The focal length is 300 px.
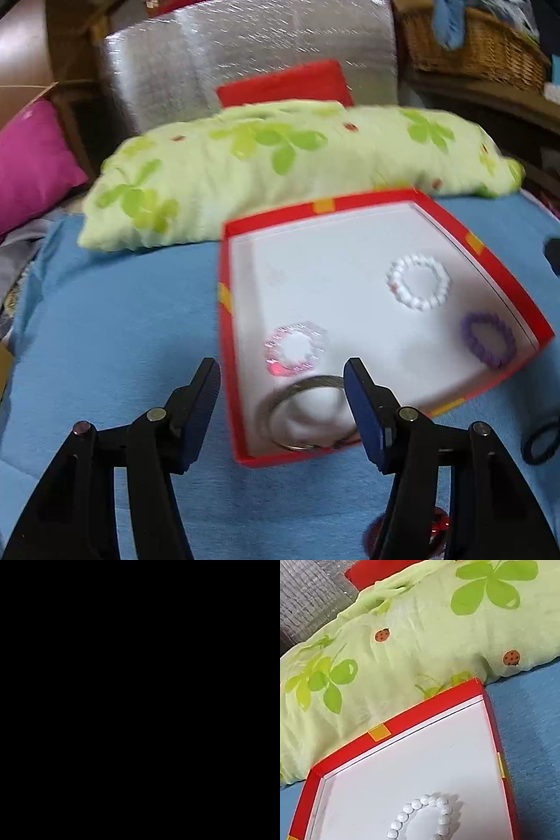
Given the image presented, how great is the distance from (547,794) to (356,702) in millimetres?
251

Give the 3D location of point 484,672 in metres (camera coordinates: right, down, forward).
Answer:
(0.069, -0.031, 0.316)

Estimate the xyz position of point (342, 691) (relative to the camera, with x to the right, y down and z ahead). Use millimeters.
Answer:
(-96, -13, 364)

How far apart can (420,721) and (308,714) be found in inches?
6.27

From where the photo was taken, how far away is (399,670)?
0.33 meters

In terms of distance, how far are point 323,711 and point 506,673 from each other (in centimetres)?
23.6

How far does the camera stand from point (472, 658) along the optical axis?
30.5 cm

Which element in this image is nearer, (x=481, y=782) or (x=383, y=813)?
(x=481, y=782)

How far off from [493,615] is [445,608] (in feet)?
0.17

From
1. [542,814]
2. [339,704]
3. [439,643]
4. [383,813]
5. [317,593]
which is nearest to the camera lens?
[542,814]

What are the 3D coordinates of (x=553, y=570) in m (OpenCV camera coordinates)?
(0.136, -0.150, 0.277)

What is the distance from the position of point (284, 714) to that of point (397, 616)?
0.716ft

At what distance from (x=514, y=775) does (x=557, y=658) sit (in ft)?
0.53

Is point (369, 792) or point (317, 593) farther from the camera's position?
point (317, 593)

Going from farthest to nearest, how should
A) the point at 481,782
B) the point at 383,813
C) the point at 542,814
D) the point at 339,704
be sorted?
the point at 339,704, the point at 383,813, the point at 481,782, the point at 542,814

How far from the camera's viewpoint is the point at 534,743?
0.24m

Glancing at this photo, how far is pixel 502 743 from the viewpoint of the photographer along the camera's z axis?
265 mm

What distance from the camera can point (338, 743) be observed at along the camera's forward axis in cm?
39.9

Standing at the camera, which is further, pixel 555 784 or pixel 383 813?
pixel 383 813

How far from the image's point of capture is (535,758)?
0.758 feet

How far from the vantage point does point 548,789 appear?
201 mm

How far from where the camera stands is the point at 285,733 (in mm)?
403

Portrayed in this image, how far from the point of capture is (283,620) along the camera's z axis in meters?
0.96
